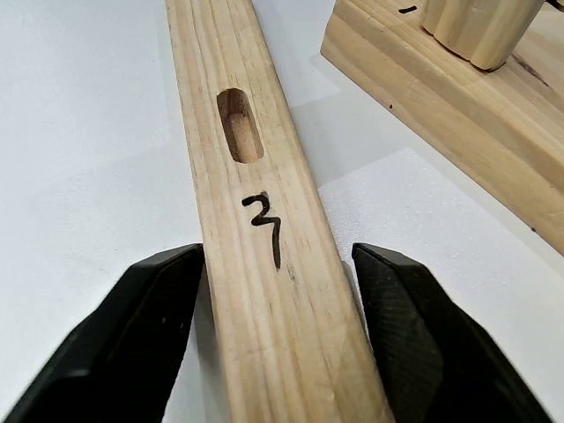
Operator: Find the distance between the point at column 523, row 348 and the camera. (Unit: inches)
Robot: About 3.9 inches from the camera.
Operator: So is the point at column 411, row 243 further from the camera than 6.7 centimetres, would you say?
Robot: yes
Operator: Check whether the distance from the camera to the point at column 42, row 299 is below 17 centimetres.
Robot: yes
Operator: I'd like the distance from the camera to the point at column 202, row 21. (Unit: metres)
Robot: Around 0.127 metres.
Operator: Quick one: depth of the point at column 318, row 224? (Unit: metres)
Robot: 0.089 metres.
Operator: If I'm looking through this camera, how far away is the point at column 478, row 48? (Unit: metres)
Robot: Roughly 0.111 metres from the viewpoint.
